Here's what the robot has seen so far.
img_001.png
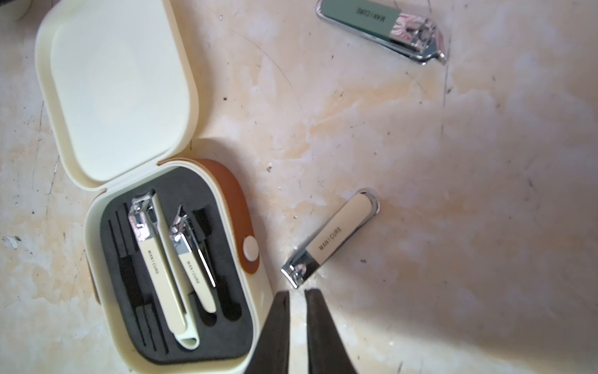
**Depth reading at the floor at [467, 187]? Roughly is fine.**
10 centimeters

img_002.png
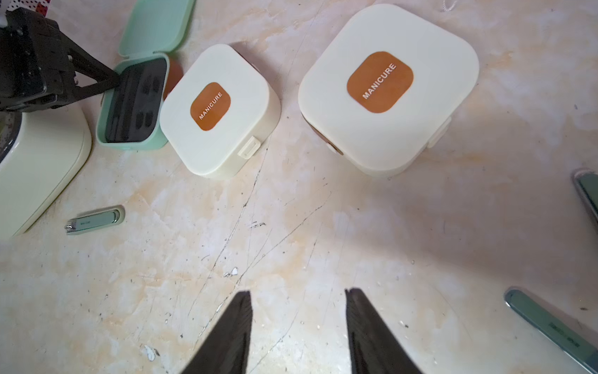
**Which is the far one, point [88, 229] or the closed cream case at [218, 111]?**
point [88, 229]

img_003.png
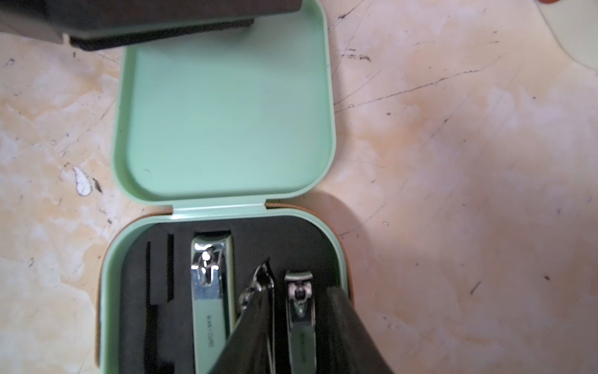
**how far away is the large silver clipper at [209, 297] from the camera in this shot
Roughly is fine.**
11 centimeters

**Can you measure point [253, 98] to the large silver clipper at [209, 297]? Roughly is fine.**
9 centimeters

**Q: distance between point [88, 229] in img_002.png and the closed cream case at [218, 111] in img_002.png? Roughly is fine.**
23 centimeters

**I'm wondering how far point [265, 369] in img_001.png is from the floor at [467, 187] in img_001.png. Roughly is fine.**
10 centimeters

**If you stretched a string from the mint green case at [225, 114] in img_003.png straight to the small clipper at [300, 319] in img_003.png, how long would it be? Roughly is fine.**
10 centimeters

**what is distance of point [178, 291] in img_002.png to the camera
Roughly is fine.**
24 centimeters

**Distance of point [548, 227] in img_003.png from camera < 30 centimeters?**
yes

